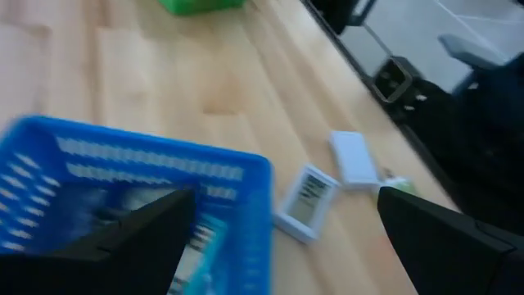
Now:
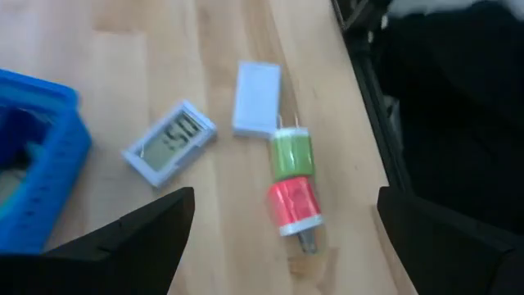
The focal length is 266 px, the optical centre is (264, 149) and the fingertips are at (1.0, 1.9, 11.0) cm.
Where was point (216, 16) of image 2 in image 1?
[292, 97]
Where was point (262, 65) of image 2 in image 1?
[349, 132]
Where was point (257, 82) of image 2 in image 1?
[352, 145]
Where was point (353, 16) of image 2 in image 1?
[396, 93]
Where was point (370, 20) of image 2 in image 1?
[406, 95]
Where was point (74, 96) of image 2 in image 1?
[268, 163]
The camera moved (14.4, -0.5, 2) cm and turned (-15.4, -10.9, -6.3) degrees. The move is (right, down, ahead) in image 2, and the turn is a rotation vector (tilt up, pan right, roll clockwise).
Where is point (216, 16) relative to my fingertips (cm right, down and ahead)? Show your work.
Match in image 1: (292, 97)
Lens distortion: small
Without the rotation = (292, 97) rotated by (15.4, 10.9, 6.3) degrees = (361, 19)
Disparity in x = 361 - 216 = 145 px
Pixels from centre = 361 - 264 = 97 px
Depth = (focal length * move right - pixels from centre * move ahead) / disparity = (266 * 14.4 - 97 * 2) / 145 = (3830.4 - 194) / 145 = 3636.4 / 145 = 25.1 cm
Right of the camera ~ -4.5 cm
Down from the camera ~ -12.7 cm
From the fingertips = (right, down, depth) - fingertips = (-4.5, -12.7, 25.1) - (1.0, 1.9, 11.0) = (-5.5, -14.6, 14.1) cm
Between the fingers? no
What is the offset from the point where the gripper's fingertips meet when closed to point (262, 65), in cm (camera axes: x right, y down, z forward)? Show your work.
Match in image 1: (349, 132)
Lens distortion: small
Without the rotation = (349, 132) rotated by (15.4, 10.9, 6.3) degrees = (422, 66)
Disparity in x = 422 - 262 = 160 px
Pixels from centre = 422 - 264 = 158 px
Depth = (focal length * move right - pixels from centre * move ahead) / disparity = (266 * 14.4 - 158 * 2) / 160 = (3830.4 - 316) / 160 = 3514.4 / 160 = 22.0 cm
Right of the camera = (x - centre x) * depth / focal length = (262 - 264) * 22.0 / 266 = -0.2 cm
Down from the camera = (y - centre y) * depth / focal length = (65 - 149) * 22.0 / 266 = -6.9 cm
From the fingertips = (right, down, depth) - fingertips = (-0.2, -6.9, 22.0) - (1.0, 1.9, 11.0) = (-1.2, -8.8, 11.0) cm
Between the fingers? no
